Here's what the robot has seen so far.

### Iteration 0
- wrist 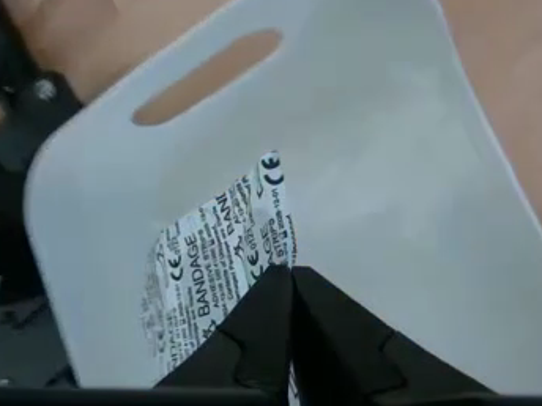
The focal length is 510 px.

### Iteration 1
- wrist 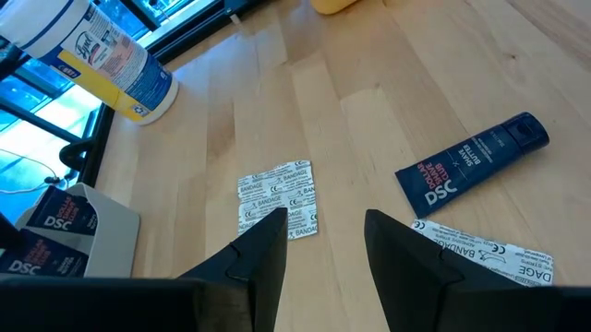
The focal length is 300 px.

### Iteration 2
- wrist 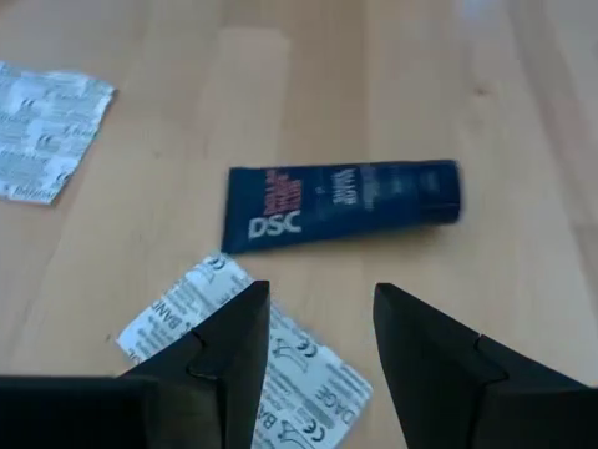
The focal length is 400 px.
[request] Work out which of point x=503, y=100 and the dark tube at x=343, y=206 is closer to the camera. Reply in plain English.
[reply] Between point x=503, y=100 and the dark tube at x=343, y=206, the one closer to the camera is the dark tube at x=343, y=206.
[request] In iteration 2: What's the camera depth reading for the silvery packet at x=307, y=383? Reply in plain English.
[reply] The camera depth at the silvery packet at x=307, y=383 is 152 mm.
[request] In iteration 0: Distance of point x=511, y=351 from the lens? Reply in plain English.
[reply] In camera coordinates, point x=511, y=351 has a depth of 183 mm.
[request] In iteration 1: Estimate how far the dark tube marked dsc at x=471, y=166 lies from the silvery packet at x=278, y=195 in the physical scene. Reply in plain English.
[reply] Measured point to point, the silvery packet at x=278, y=195 and the dark tube marked dsc at x=471, y=166 are 177 mm apart.
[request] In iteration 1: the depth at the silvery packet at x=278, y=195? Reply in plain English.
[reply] The distance between the lens and the silvery packet at x=278, y=195 is 312 mm.
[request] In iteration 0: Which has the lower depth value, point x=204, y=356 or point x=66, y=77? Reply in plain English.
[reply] Measured from the camera, the closer of point x=204, y=356 and point x=66, y=77 is point x=204, y=356.
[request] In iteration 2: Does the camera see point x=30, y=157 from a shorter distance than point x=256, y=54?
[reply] yes
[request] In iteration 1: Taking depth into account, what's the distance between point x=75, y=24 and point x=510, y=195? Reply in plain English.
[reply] The direct distance between point x=75, y=24 and point x=510, y=195 works out to 511 mm.
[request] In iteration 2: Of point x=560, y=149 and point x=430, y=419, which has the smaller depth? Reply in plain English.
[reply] In the comparison between point x=560, y=149 and point x=430, y=419, the closer to the camera is point x=430, y=419.
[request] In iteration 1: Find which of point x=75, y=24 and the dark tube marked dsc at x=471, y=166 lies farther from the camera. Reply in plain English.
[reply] Of the two, point x=75, y=24 and the dark tube marked dsc at x=471, y=166, the farther is point x=75, y=24.
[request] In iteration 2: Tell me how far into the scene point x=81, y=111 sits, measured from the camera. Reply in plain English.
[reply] Point x=81, y=111 lies at roughly 217 mm from the camera.
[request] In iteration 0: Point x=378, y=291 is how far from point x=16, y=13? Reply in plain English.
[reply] The distance separating point x=16, y=13 and point x=378, y=291 is roughly 248 mm.
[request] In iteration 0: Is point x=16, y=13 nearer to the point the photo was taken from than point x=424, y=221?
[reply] no
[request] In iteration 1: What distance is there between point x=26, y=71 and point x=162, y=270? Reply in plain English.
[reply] Point x=26, y=71 and point x=162, y=270 are 4041 mm apart.
